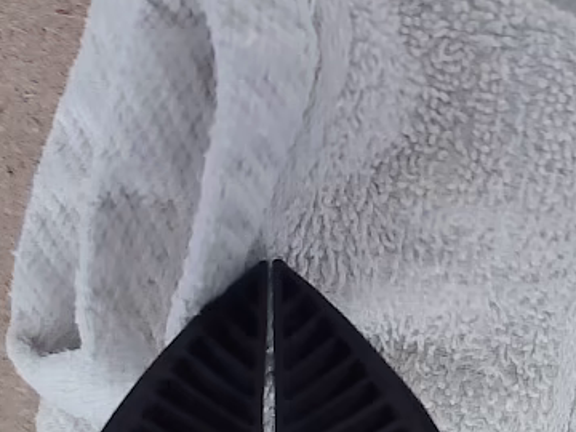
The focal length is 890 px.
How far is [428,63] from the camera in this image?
0.497ft

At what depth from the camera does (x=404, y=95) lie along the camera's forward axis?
152mm

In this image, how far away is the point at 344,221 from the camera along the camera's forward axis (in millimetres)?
155

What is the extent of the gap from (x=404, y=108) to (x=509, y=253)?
0.034m

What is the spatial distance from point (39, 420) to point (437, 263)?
82 millimetres

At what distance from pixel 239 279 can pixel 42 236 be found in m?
0.038

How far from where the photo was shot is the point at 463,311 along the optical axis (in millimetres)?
159

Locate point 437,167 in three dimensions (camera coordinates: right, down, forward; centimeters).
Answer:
(2.7, -0.9, 15.6)

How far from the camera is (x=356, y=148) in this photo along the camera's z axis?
152 mm

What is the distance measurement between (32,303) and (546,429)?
101 millimetres

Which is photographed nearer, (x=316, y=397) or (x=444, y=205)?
(x=316, y=397)

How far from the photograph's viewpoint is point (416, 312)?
0.158 meters

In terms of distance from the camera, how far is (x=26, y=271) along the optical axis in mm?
153

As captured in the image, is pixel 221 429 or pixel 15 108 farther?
pixel 15 108

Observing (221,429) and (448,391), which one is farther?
(448,391)

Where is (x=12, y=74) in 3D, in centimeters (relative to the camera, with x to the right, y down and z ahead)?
(-5.2, -2.6, 15.8)

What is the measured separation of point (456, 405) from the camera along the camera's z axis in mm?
160

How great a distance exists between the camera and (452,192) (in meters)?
0.157

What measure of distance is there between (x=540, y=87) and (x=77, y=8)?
8.6 cm

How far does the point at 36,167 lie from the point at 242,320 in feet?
0.175

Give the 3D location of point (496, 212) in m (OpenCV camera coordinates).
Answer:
(0.038, -0.001, 0.158)
